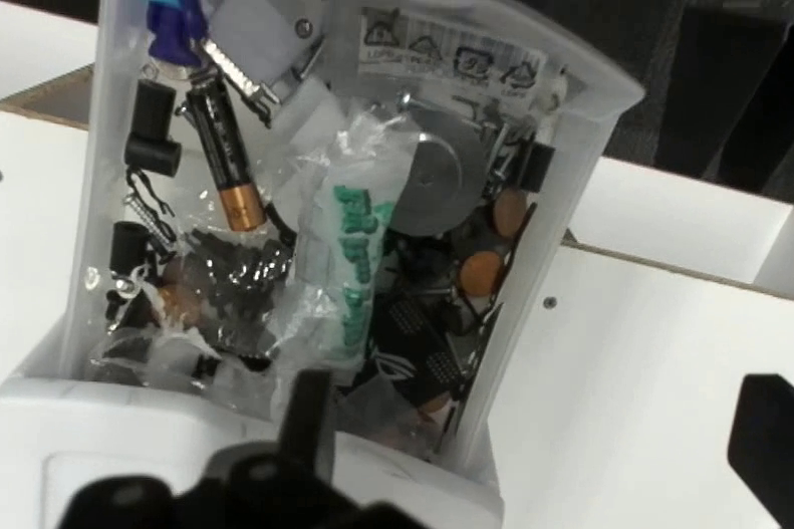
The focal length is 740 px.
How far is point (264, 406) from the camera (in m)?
0.26
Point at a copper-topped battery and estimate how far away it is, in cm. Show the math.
Location: (224, 149)
Edges: (201, 79), (251, 229)
Span in pixels = √((251 - 201)² + (229 - 79)²) = 158 px
Actual span ≈ 5.1 cm
Depth = focal length · actual span / span in pixels = 740 · 5.1 / 158 = 23.9 cm
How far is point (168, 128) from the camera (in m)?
0.25
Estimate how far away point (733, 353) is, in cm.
42.9
